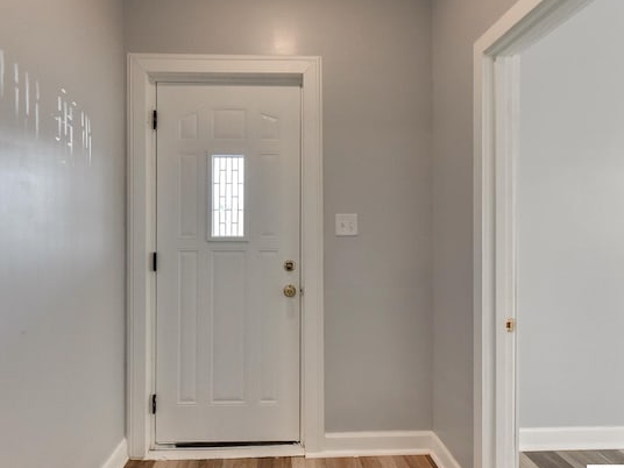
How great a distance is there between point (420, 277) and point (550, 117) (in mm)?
1160

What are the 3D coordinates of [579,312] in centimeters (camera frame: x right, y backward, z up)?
(150, -229, -44)

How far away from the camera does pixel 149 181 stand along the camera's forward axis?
211 centimetres

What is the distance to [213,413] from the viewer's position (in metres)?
2.13

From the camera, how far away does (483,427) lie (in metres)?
1.63

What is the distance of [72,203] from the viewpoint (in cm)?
154

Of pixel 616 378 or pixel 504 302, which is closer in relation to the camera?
pixel 504 302

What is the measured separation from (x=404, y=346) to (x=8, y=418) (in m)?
1.75

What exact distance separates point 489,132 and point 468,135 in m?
0.15

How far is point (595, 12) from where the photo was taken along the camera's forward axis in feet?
7.53

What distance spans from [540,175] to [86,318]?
2.41 metres

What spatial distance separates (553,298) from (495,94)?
4.23 feet

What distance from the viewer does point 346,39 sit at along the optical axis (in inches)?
85.3

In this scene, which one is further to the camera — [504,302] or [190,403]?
[190,403]

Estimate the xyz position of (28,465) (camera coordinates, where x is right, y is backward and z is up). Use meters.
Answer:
(-0.92, -1.25, -0.75)

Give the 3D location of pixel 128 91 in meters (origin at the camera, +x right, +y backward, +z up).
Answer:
(-0.97, -2.07, 0.75)

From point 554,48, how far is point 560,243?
1094 millimetres

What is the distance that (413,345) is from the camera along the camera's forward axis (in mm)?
2185

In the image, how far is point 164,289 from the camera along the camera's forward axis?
6.96ft

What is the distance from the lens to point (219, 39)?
6.90 feet

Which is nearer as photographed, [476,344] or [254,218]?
[476,344]
